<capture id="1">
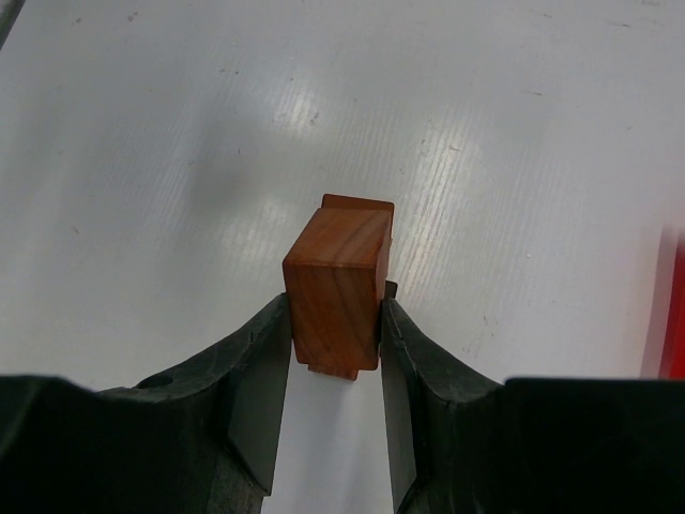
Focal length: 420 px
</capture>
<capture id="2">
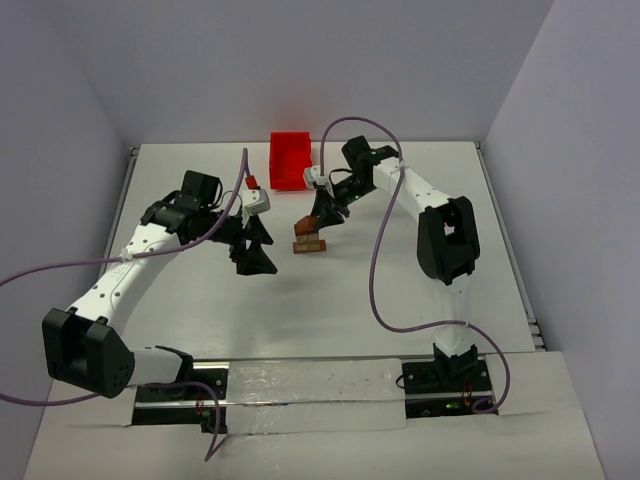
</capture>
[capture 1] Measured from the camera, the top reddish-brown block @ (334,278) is 0.13 meters away.
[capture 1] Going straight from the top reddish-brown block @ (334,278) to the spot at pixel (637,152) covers 0.26 meters.
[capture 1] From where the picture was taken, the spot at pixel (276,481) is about 0.25 meters away.
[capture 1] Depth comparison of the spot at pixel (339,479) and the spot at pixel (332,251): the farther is the spot at pixel (339,479).
